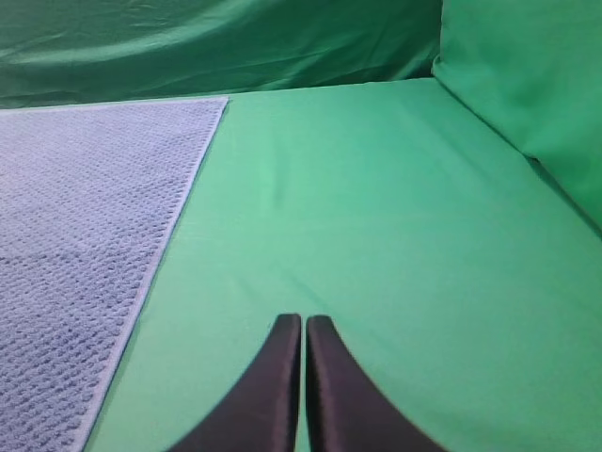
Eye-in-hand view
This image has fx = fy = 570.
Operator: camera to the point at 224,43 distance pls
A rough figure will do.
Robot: The point at 224,43 sits about 0.78 m away.
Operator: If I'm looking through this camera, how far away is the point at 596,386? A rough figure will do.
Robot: It's 0.32 m away.
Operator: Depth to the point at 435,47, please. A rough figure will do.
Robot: I'd say 0.76 m.
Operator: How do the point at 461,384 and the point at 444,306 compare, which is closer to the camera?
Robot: The point at 461,384 is the nearer one.
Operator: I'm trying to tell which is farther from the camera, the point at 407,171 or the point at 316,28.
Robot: Farther: the point at 316,28
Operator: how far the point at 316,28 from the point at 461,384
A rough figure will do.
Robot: ~0.57 m
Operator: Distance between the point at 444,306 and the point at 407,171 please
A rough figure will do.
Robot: They're about 0.18 m apart.
